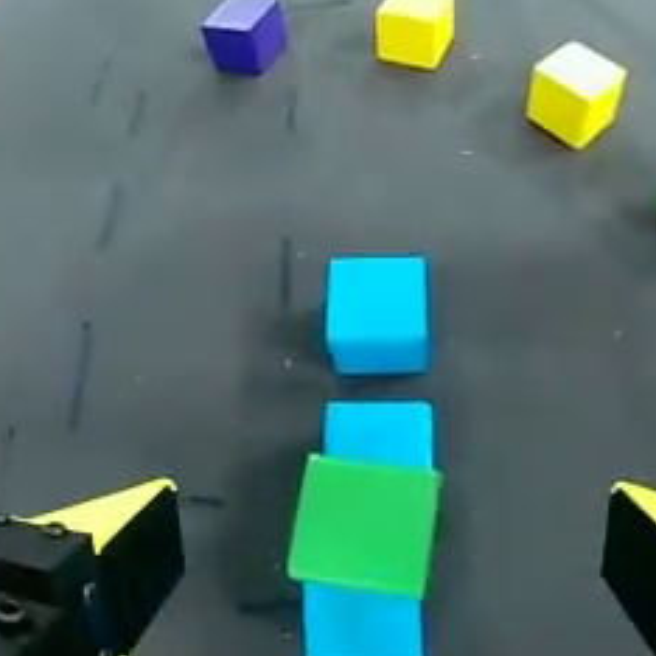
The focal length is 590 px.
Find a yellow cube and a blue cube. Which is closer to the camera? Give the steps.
Yellow cube: at (573, 102), depth ≈ 23.3 cm
Blue cube: at (374, 298), depth ≈ 18.5 cm
Comparison: 18.5 < 23.3
Closer: blue cube
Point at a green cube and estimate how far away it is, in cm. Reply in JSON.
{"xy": [368, 517], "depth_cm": 12.4}
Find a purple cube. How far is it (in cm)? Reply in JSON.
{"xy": [242, 32], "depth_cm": 26.5}
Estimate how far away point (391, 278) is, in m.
0.188
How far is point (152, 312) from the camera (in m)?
0.221
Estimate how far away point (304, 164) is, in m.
0.255
